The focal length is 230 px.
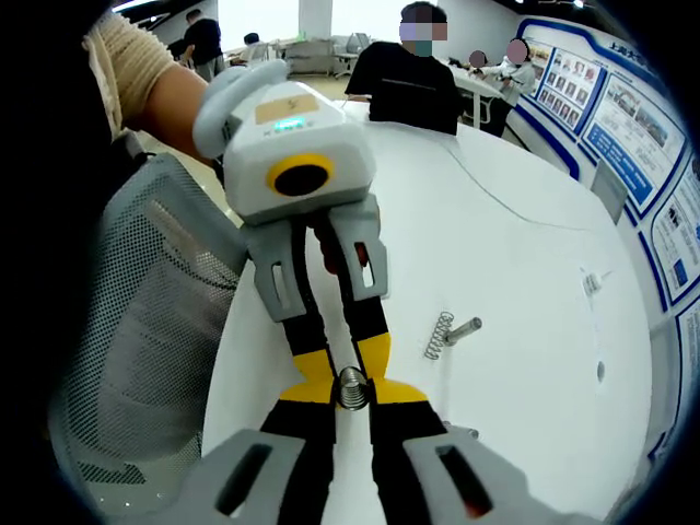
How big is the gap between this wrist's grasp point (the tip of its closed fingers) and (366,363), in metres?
0.009

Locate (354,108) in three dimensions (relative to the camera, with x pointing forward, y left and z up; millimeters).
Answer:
(503, -1, 430)

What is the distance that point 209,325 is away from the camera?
0.769 ft

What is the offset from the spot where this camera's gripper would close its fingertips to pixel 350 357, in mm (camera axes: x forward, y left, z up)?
(86, 8, -20)

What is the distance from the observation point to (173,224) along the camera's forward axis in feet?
0.64

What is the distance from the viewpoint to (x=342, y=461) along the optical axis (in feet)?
0.52

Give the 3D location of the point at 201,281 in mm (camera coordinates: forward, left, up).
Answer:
(230, 179, -12)

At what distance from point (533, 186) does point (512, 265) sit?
1.028 ft

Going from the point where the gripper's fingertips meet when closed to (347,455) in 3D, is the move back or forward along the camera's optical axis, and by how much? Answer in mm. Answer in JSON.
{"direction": "forward", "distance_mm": 37}

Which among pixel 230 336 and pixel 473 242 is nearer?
pixel 230 336

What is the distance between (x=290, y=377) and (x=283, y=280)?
0.388 ft

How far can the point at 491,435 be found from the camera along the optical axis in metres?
0.17

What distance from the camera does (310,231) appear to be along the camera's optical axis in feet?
0.92

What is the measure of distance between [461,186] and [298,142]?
0.37 metres

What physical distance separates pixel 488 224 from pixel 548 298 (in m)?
0.15

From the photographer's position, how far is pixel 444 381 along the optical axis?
0.20m

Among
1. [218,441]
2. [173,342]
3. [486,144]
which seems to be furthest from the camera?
[486,144]

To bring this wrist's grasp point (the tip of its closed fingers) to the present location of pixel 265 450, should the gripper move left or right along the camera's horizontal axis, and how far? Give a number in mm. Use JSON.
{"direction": "left", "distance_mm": 29}

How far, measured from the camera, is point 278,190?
0.09 m

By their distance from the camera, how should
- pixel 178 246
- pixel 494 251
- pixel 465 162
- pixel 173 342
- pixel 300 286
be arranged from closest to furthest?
pixel 300 286 < pixel 173 342 < pixel 178 246 < pixel 494 251 < pixel 465 162

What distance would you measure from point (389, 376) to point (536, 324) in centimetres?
22.0

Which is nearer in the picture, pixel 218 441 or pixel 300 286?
pixel 300 286

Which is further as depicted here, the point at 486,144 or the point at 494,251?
the point at 486,144

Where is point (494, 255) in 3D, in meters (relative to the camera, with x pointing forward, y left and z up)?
(0.289, -0.202, 0.023)

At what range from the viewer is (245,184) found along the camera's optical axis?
0.08 metres

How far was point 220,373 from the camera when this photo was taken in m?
0.19

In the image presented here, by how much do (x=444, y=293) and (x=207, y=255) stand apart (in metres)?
0.29
